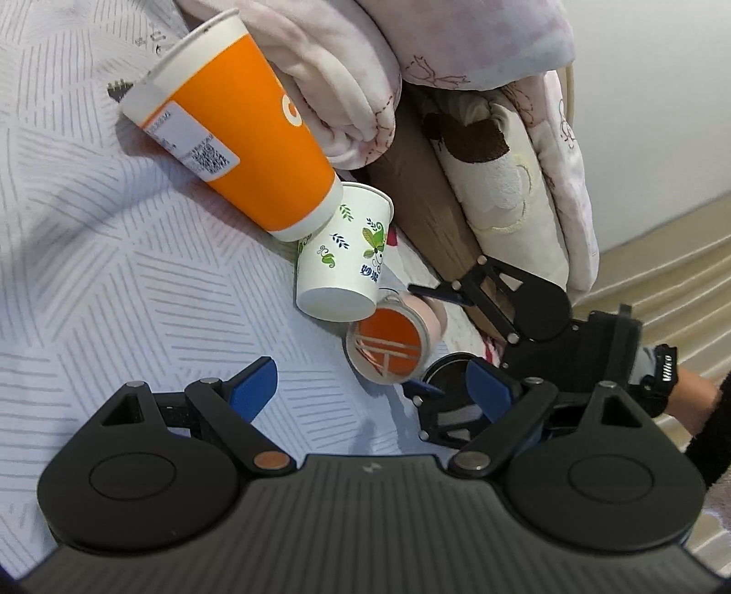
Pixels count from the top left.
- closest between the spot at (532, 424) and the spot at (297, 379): the spot at (532, 424)
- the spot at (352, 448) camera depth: 215 mm
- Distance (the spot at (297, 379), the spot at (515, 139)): 416 mm
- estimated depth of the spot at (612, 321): 135 mm
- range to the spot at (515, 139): 411 mm
